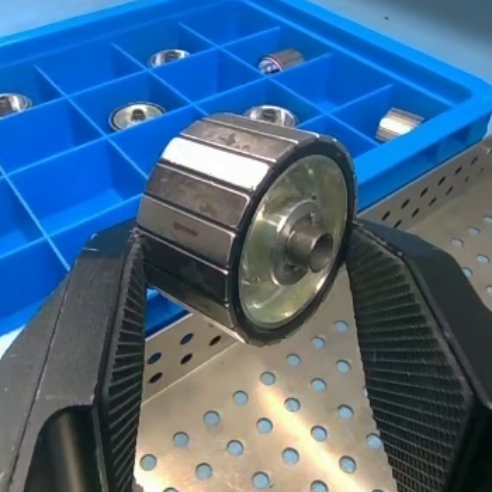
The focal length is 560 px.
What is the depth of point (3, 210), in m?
0.277
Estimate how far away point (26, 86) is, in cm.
35.7
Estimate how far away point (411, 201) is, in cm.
28.5
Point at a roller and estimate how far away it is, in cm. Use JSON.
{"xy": [245, 224], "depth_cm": 8.5}
